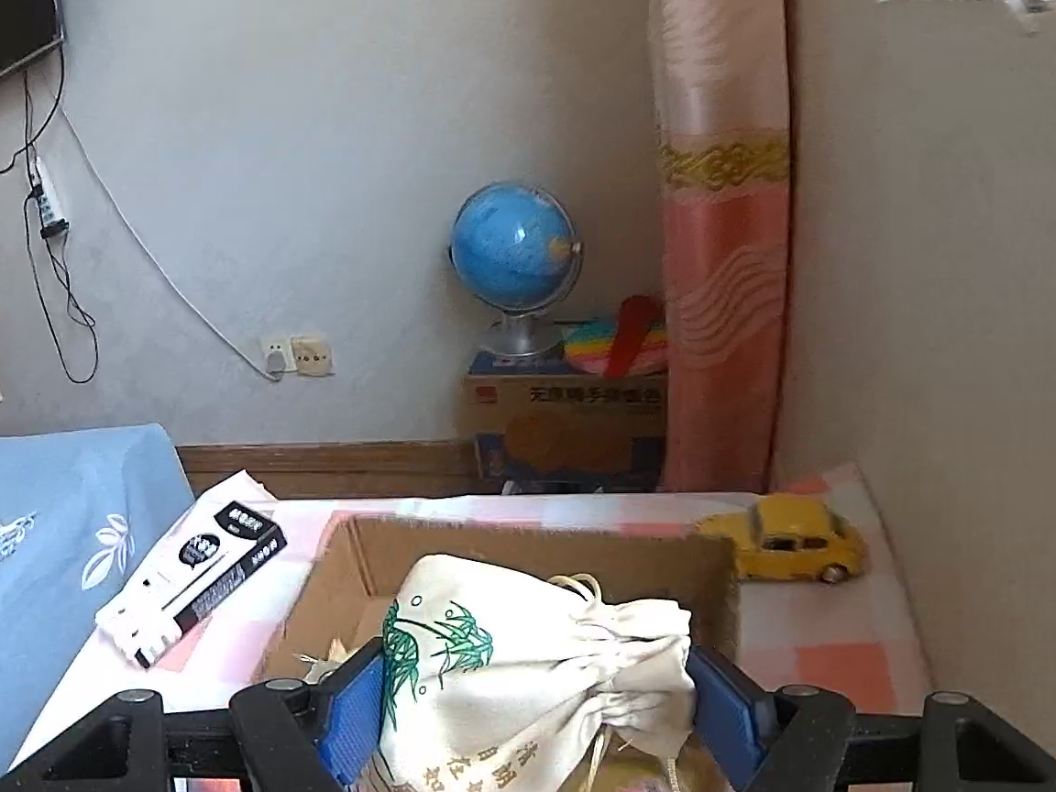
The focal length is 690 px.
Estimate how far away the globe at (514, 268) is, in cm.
106.9
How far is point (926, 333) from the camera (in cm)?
37.3
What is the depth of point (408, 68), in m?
0.98
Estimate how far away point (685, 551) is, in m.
0.37
